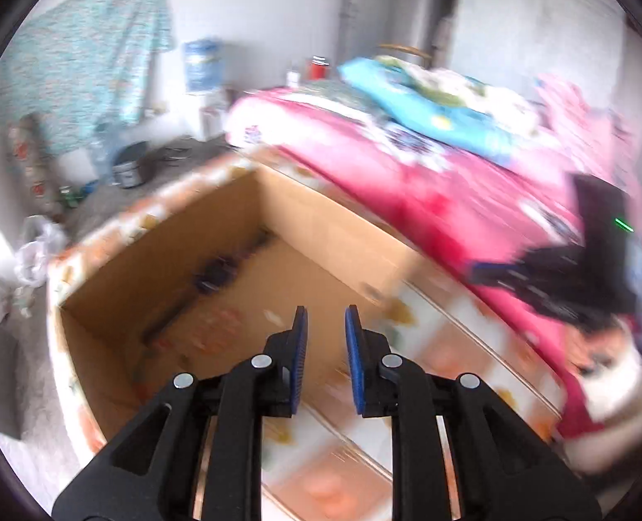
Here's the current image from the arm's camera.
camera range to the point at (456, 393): 6.5cm
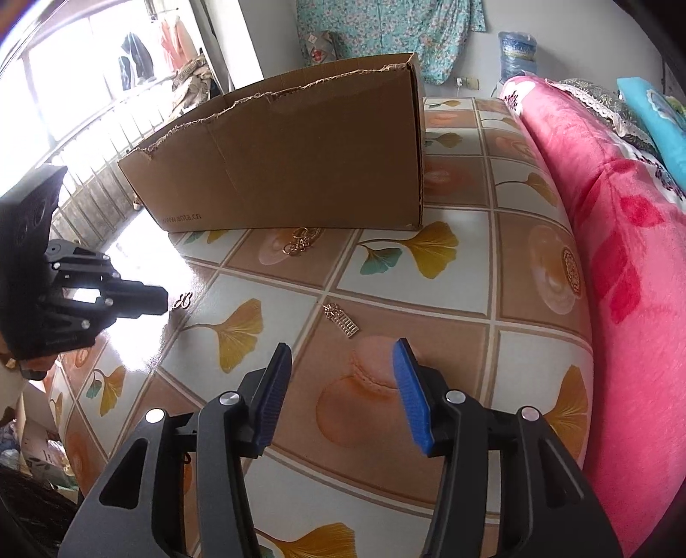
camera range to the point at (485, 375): 11.1cm
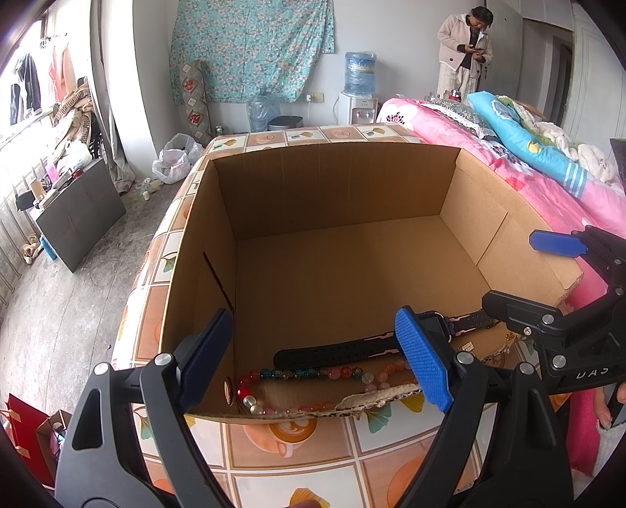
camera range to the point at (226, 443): 14.4cm
